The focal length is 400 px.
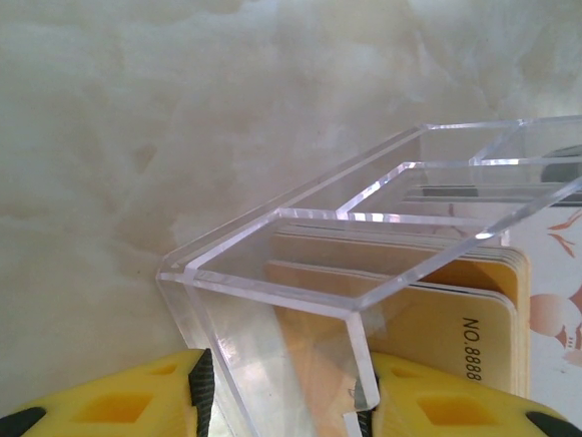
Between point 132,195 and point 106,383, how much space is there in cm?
3.7

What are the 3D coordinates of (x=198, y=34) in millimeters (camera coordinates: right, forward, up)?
(-20, 84, 39)

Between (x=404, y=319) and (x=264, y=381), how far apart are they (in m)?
0.05

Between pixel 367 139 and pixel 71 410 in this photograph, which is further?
pixel 367 139

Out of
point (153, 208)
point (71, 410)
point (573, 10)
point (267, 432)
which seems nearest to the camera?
point (71, 410)

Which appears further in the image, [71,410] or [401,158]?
[401,158]

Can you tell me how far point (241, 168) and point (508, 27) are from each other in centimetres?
12.1

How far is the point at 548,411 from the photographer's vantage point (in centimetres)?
6.4

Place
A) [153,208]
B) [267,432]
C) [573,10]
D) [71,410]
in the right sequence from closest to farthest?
[71,410], [153,208], [267,432], [573,10]

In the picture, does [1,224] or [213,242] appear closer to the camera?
[1,224]

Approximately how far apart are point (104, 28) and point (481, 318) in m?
0.09

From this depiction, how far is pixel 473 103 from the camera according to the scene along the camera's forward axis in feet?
0.48

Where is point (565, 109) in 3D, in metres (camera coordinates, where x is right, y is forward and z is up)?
(0.129, 0.187, 0.051)

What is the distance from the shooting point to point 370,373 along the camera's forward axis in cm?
7.4

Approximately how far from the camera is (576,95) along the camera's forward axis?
19.1 centimetres

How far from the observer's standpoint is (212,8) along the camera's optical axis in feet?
0.28

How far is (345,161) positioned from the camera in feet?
0.38

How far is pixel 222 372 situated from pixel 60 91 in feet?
0.25

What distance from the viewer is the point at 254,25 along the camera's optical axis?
9.1 centimetres

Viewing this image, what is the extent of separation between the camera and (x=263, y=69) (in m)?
0.10

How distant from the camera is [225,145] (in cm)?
9.3

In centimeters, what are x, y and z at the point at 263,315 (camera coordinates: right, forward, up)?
(-0.7, 10.6, -2.6)

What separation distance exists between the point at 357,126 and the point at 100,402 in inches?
3.63
